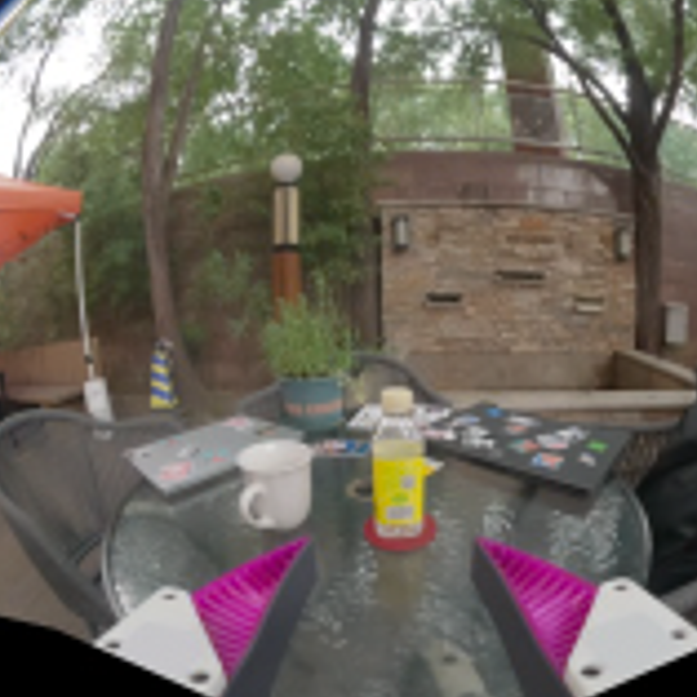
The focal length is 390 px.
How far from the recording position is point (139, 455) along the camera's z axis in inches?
25.53

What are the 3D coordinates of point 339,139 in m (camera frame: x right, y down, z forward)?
(-0.122, -1.670, 2.780)

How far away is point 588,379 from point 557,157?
2211 millimetres

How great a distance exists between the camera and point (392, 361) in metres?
1.378

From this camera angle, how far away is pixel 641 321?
9.948ft

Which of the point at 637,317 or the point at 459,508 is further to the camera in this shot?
the point at 637,317

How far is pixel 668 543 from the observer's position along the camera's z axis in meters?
0.389

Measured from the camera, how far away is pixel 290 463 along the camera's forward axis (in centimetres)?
47.4

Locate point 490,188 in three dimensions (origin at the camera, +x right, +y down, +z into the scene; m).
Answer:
(1.216, -1.470, 3.111)

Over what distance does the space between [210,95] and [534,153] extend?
10.110 ft

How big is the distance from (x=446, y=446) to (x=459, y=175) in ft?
10.254

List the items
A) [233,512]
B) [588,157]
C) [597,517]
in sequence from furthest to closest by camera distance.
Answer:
[588,157] > [233,512] > [597,517]

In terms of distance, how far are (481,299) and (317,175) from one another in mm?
1759

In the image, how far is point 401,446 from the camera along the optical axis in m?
0.391

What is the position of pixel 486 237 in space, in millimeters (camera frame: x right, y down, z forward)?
(1178, -1005, 3178)

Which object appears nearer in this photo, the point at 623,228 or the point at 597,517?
the point at 597,517

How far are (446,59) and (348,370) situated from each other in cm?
369.1

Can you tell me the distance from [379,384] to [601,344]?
9.685 feet

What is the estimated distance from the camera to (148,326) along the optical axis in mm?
3195

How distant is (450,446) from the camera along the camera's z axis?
64.7 cm

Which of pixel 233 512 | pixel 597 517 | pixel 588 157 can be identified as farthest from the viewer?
pixel 588 157

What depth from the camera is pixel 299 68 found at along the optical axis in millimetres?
2746

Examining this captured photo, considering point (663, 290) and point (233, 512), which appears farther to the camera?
point (663, 290)
